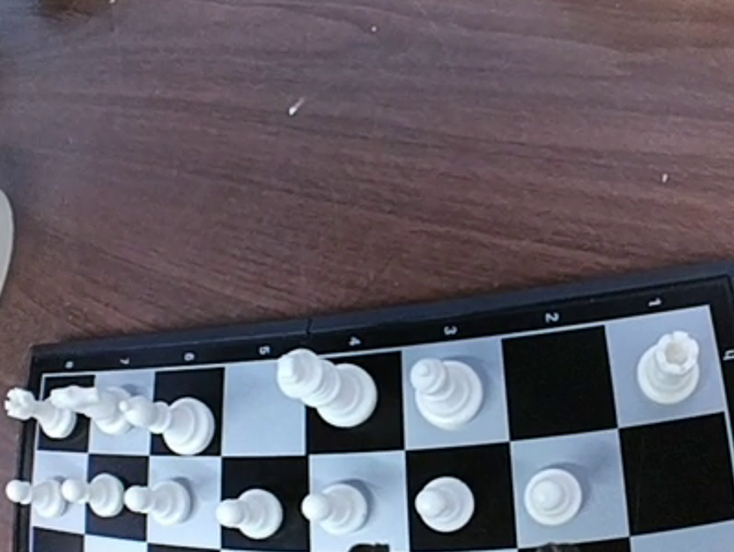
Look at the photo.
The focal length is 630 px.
straight-line distance the surface at (611, 447) to the surface at (688, 547):
3.7 centimeters
the surface at (552, 15) distance to camera:
24.4 centimeters
the surface at (259, 453) distance from viewpoint:
19.9 centimeters
